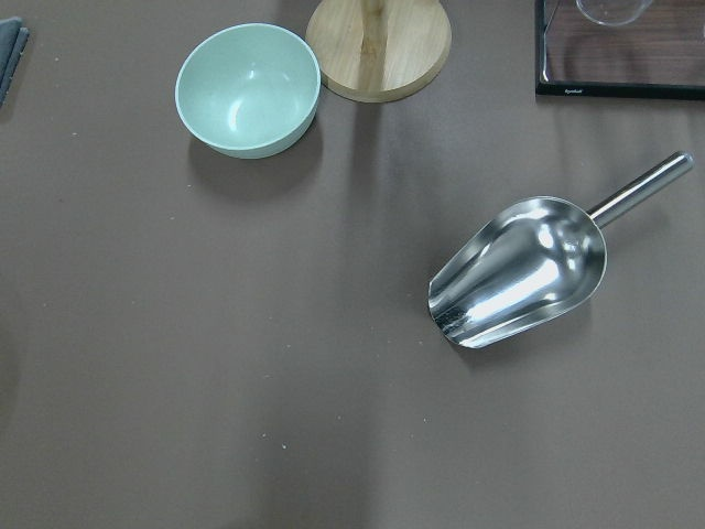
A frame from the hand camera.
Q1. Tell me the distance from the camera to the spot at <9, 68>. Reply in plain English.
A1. Relative to the camera, the spot at <9, 68> sits at a depth of 555 mm.

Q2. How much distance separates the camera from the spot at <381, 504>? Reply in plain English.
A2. The distance from the camera to the spot at <381, 504> is 400 mm.

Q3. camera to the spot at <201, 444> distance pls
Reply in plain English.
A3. Along the camera's viewing axis, the spot at <201, 444> is 426 mm out.

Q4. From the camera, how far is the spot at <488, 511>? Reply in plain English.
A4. The camera is separated from the spot at <488, 511> by 392 mm.

